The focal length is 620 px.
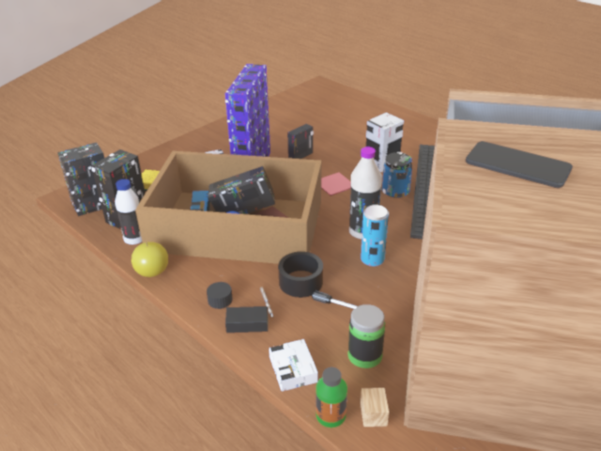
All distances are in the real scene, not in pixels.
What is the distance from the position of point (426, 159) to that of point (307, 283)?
62.6 cm

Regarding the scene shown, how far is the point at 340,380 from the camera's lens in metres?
1.003

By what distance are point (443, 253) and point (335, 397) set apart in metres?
0.333

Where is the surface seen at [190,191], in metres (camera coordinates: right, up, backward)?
(-0.289, 0.090, -1.619)

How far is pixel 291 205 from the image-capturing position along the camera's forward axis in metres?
1.571

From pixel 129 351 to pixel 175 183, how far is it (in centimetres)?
78.2

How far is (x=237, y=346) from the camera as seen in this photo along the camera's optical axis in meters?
1.197

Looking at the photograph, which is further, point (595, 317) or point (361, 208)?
point (361, 208)

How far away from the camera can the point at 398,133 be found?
5.473 ft

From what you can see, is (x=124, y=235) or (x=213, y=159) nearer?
(x=124, y=235)

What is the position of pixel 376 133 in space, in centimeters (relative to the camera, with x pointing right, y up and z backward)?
(20.1, 24.3, -165.0)

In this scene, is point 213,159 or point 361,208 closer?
point 361,208

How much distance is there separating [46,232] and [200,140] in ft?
3.706

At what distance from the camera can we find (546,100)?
1.129m

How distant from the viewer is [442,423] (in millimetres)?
1020

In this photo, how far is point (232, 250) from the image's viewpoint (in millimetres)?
1390

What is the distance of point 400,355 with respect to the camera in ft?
3.847
